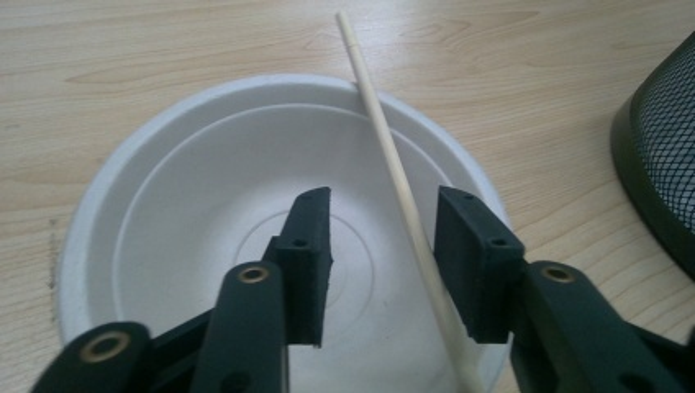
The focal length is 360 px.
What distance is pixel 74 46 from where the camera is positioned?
19.1 cm

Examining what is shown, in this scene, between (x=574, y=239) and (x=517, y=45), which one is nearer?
(x=574, y=239)

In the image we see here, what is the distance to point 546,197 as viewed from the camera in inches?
7.47

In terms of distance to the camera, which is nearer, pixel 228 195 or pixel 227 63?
pixel 228 195

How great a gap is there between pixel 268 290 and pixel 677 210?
208mm

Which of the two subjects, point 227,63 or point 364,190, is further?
point 227,63

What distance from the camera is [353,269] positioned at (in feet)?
0.496

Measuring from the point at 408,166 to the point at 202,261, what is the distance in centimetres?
9.0

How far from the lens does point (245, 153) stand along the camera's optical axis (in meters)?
0.144

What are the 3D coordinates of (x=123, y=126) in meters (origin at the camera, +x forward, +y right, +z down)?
(0.171, -0.108, -0.034)

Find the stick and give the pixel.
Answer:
(394, 164)

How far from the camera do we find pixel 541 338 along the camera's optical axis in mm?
61

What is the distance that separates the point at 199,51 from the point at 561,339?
219mm

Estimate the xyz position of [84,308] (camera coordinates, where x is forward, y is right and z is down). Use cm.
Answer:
(8.7, -6.5, 2.8)

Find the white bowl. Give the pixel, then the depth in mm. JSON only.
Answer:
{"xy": [164, 213], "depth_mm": 122}

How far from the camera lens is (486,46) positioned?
9.95 inches

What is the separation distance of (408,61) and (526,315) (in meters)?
0.196

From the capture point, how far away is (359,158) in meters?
0.156

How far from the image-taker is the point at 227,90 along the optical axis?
131mm
